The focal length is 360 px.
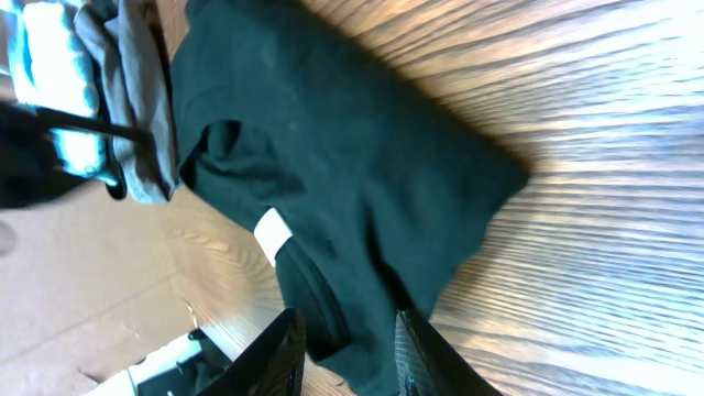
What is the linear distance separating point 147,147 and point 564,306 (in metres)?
0.489

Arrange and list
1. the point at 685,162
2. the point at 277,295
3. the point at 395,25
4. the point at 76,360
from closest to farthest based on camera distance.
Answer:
the point at 685,162, the point at 395,25, the point at 277,295, the point at 76,360

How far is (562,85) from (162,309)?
97.3cm

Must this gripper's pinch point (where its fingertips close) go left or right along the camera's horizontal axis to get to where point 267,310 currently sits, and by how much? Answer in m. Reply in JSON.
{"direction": "left", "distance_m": 0.098}

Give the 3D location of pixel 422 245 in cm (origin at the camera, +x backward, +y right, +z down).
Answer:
(-14.8, 3.1, 2.0)

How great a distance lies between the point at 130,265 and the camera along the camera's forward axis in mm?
826

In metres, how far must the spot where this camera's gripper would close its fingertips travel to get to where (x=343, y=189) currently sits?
0.079

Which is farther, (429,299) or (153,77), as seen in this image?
(153,77)

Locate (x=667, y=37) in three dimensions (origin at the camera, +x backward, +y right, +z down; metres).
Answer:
(-0.103, 0.093, -0.046)

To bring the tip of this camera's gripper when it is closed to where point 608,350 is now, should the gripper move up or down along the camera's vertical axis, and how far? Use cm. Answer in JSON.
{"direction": "down", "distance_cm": 2.6}

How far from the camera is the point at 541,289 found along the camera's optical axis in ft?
0.507

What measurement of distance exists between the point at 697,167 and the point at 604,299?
5.7 cm

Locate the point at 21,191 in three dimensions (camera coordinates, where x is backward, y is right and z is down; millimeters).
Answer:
(-234, -217, -3)

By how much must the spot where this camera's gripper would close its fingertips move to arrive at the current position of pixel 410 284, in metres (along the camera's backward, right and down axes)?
(-0.063, 0.028, 0.004)

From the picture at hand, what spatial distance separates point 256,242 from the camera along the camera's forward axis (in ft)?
1.303

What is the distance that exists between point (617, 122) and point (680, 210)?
1.31 inches

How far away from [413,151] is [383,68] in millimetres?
54

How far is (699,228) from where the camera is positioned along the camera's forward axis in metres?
0.109

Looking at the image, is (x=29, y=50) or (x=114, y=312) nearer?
(x=29, y=50)

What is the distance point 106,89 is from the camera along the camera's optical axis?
0.436m

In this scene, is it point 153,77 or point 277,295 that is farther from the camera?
point 153,77

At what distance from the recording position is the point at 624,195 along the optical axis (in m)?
0.122

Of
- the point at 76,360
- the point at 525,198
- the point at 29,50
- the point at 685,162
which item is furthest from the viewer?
the point at 76,360

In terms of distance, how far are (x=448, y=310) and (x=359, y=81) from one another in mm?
134

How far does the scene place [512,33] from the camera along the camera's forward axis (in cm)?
13.5

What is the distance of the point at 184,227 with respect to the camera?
660 mm

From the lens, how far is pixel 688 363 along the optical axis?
12.1 cm
